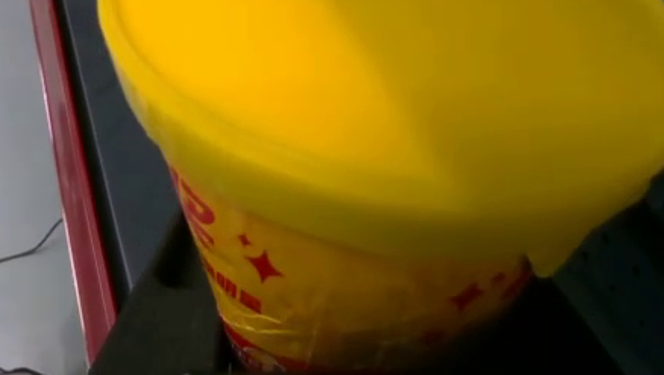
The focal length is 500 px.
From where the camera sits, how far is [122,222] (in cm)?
28.6

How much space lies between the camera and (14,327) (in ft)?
3.39

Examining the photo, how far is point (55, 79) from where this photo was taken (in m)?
0.35

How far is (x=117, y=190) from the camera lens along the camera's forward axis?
297 mm

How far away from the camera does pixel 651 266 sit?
30.8 centimetres

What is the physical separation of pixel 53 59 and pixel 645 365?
1.448 ft

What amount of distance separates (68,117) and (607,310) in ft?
1.21

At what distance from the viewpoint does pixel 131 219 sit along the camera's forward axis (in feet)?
0.94

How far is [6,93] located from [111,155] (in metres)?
1.27

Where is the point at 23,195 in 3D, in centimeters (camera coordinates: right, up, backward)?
(-76.1, -2.1, -117.1)

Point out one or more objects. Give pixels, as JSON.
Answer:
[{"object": "yellow lid", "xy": [410, 64]}]

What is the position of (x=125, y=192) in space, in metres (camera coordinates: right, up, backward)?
(-0.127, -0.003, -0.298)

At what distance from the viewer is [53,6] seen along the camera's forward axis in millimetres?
384

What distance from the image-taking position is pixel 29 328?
3.399 feet

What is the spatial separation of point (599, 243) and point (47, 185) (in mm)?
1236
